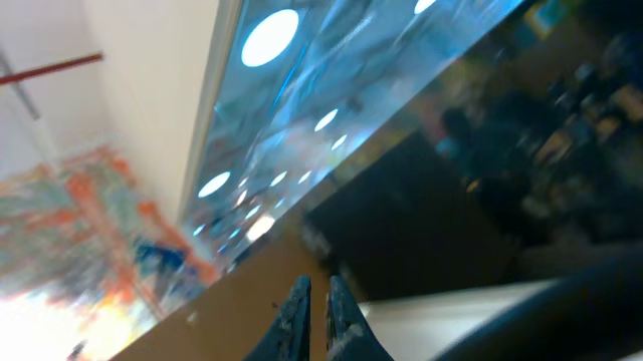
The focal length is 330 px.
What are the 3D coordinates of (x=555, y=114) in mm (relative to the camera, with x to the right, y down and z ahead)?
(800, -218, 1094)

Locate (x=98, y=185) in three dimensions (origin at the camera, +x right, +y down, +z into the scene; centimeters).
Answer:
(-154.3, 4.2, 227.1)

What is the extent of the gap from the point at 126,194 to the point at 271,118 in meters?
1.408

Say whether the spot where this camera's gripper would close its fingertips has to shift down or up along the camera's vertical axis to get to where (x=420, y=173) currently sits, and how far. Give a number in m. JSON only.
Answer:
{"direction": "up", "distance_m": 0.055}

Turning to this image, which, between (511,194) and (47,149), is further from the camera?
(47,149)

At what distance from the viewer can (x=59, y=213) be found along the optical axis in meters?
2.091

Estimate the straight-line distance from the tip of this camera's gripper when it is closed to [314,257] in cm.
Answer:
110.2

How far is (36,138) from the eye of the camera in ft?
6.820

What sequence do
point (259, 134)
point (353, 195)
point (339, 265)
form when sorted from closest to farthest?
point (339, 265), point (353, 195), point (259, 134)

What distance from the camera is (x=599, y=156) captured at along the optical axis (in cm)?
101.9

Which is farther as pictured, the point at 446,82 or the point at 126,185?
the point at 126,185

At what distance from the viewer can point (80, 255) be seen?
6.585 feet

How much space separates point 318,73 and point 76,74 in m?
1.440

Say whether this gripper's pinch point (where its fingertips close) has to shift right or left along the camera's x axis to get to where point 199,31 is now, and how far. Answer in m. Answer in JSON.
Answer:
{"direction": "left", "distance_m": 0.337}

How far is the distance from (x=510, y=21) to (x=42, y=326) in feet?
8.712

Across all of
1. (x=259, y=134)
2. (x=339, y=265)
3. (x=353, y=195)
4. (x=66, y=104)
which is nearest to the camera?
(x=339, y=265)

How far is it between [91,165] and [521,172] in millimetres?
2623

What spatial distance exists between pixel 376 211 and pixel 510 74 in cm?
70.5

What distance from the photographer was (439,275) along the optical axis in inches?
42.32

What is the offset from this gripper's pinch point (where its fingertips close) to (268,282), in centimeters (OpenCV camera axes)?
(-16.3, 30.1, 96.6)

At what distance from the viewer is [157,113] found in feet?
4.835

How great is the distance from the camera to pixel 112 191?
2.282 metres

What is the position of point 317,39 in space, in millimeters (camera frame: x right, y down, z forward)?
(-4, -538, 1254)

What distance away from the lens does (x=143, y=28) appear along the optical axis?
1150 millimetres

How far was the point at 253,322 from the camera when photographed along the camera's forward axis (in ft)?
3.222

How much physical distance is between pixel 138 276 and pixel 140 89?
48.17 inches
